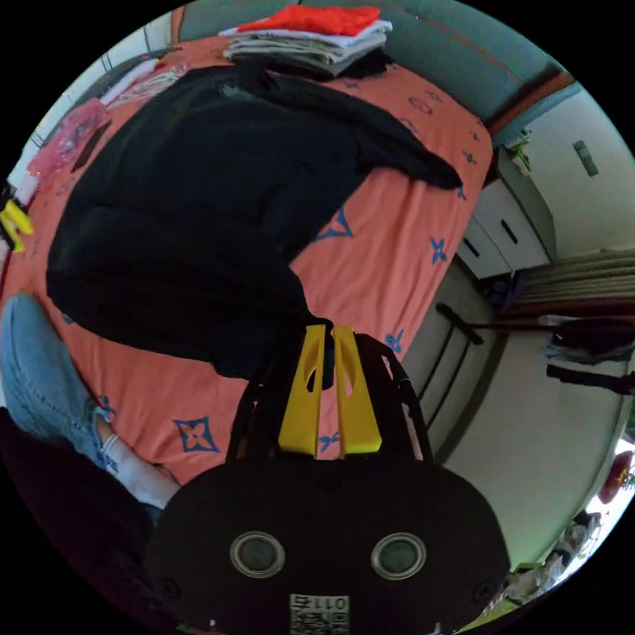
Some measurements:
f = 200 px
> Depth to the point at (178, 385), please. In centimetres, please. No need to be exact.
The point at (178, 385) sits about 21 centimetres away.
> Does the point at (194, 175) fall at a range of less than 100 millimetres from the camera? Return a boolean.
false
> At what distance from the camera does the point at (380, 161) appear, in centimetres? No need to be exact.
Roughly 24 centimetres from the viewpoint.
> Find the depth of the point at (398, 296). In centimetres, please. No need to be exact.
The depth is 25 centimetres.
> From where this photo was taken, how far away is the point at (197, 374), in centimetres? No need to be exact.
It's roughly 21 centimetres from the lens.
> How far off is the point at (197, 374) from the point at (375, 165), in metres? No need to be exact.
Looks like 0.38 metres.
